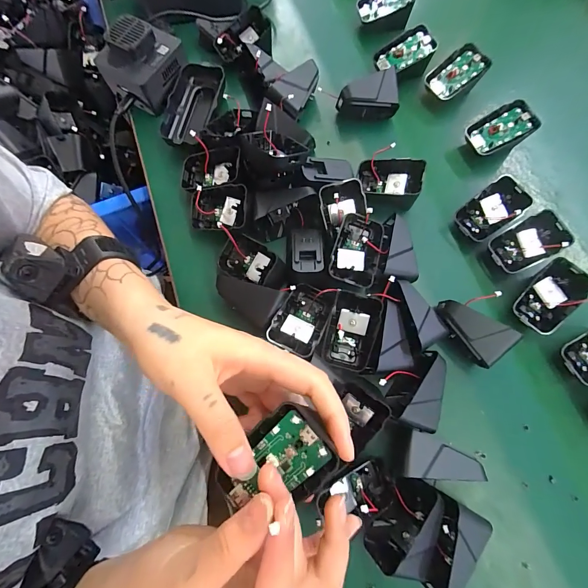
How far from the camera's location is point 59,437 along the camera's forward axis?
0.225 metres

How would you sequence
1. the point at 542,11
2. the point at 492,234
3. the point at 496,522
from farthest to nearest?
1. the point at 542,11
2. the point at 492,234
3. the point at 496,522

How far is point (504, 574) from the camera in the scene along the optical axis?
26.9cm

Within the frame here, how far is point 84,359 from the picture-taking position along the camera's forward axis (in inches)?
10.45

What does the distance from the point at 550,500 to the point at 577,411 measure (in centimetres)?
8.5

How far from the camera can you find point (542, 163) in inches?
24.09

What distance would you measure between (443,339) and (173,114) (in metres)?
0.383

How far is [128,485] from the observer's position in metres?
0.296

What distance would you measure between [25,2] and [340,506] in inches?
26.78

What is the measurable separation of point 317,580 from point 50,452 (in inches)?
7.25

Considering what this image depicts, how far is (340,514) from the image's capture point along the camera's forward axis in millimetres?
172

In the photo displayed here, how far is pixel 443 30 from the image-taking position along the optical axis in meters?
0.727

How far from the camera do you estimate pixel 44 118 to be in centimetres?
41.7

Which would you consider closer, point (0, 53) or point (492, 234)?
point (492, 234)

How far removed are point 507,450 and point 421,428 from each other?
0.300 ft

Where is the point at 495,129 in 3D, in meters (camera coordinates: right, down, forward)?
(0.230, -0.188, 0.373)

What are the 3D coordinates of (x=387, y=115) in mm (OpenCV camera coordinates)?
(111, -211, 391)

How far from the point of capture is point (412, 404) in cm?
26.6

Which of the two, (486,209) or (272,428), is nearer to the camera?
(272,428)

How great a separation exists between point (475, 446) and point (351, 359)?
13.3 cm

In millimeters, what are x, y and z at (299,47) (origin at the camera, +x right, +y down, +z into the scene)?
(8, -330, 445)

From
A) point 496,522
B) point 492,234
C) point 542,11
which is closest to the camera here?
point 496,522

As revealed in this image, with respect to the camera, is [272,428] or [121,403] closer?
[272,428]
